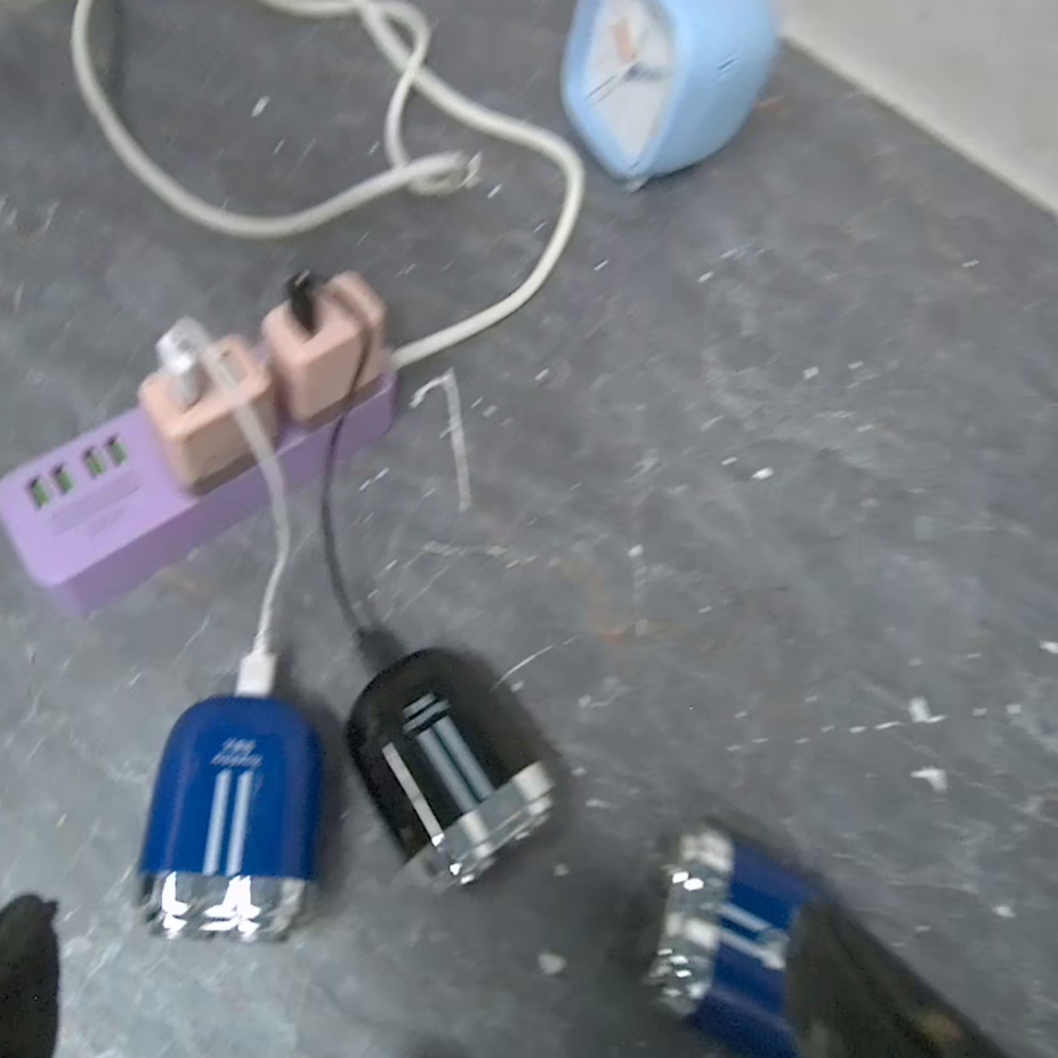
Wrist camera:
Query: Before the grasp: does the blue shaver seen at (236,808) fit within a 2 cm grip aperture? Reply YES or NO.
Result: NO
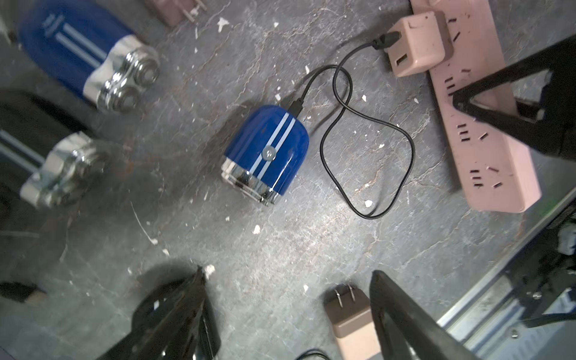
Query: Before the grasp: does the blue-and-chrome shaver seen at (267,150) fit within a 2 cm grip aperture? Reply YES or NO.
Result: NO
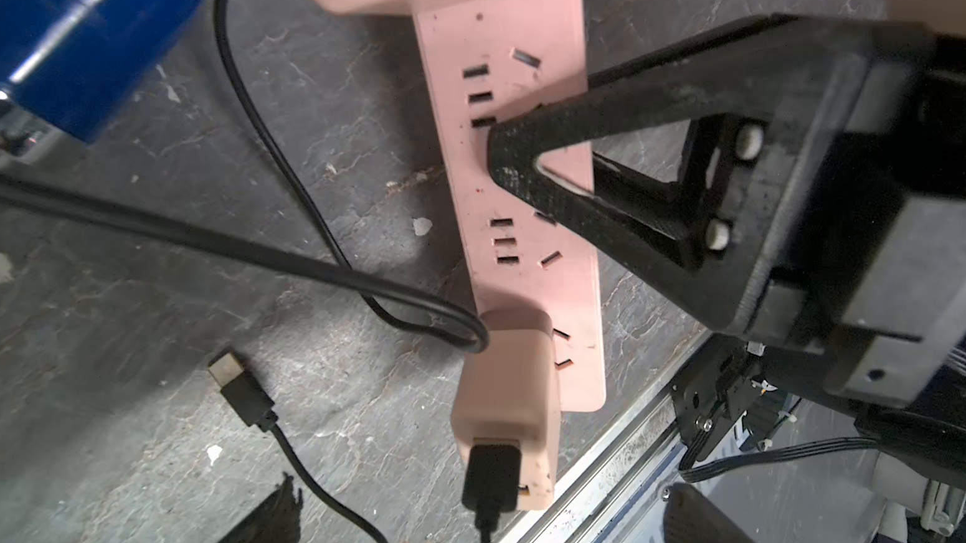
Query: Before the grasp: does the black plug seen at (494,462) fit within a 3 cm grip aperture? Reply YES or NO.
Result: YES
